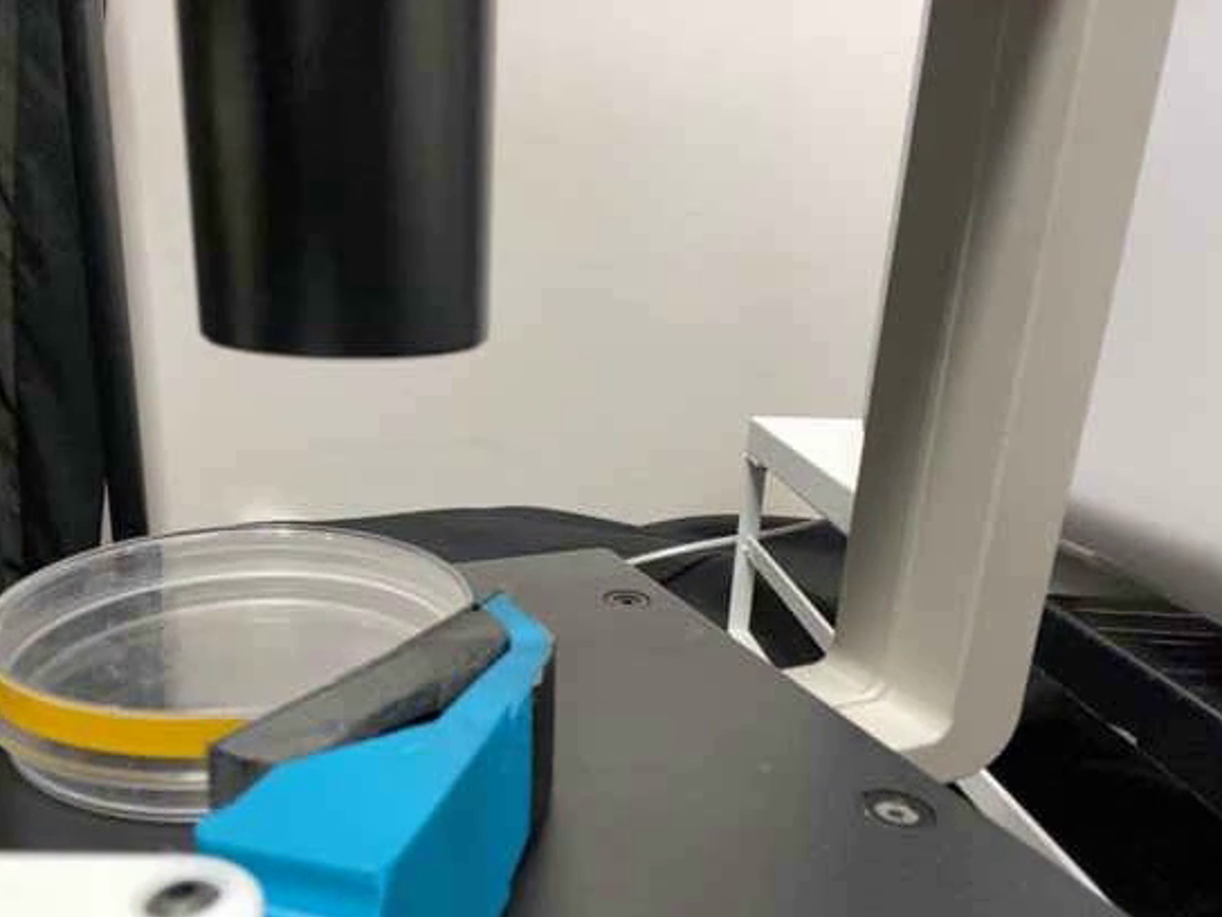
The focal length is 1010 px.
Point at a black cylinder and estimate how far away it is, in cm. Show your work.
Pixel: (338, 178)
Endpoints: (189, 179), (486, 179)
Apparent size = 486 - 189 = 297 px
Physical size ≈ 4.0 cm
Distance from the camera = focal length · physical size / apparent size = 1010 · 4.0 / 297 = 13.6 cm
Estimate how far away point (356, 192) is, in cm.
13.1
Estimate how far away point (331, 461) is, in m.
0.922
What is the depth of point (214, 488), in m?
0.912
